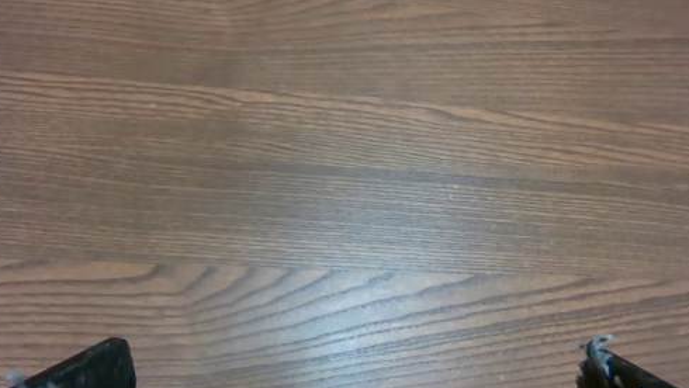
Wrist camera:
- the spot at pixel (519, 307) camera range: 372 millimetres
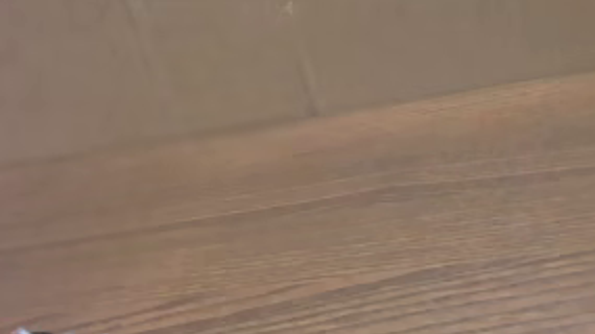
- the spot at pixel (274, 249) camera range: 478 millimetres
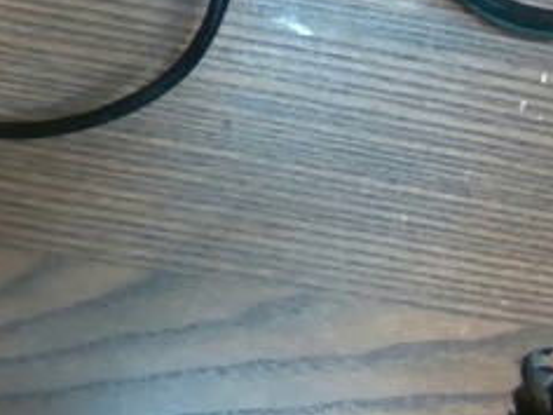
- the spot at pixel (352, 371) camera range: 250 millimetres
